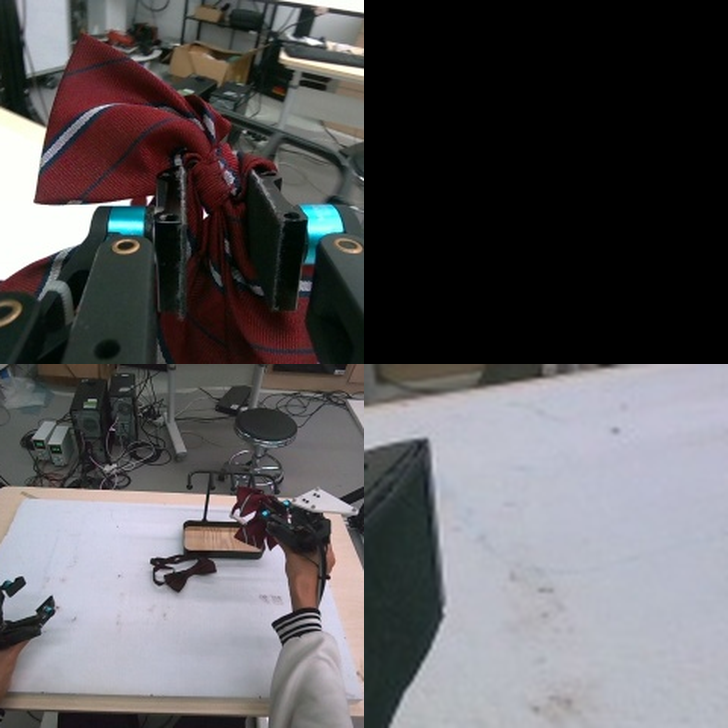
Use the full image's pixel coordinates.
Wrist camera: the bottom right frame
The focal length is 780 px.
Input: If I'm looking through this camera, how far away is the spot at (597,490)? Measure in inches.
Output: 12.6 inches
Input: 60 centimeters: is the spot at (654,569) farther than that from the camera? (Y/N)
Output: N
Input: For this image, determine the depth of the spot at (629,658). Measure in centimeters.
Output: 22.2 centimeters
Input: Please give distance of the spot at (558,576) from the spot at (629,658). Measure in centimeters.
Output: 5.0 centimeters
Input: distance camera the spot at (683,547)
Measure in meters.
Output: 0.273 meters
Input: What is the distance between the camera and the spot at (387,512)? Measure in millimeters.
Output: 87 millimeters
